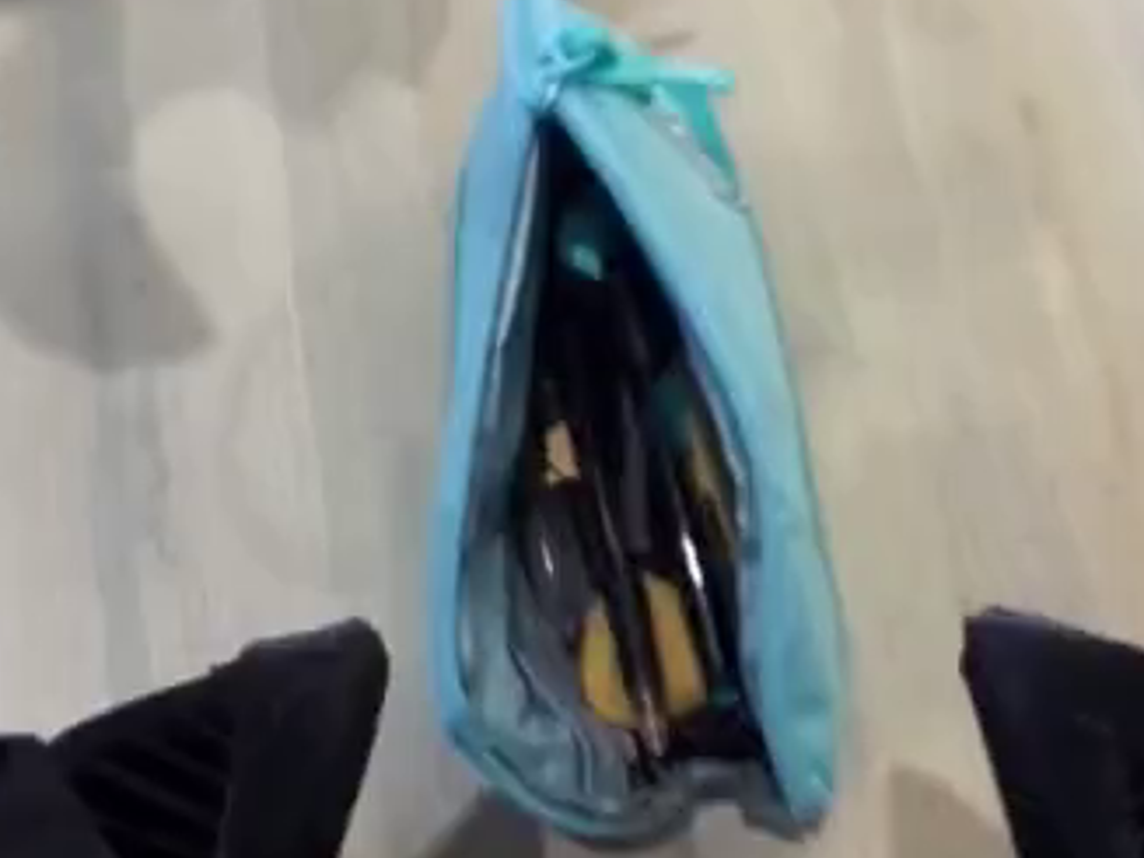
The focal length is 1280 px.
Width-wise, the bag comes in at 8 cm.
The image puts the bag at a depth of 34 cm.
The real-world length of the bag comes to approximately 20 cm.
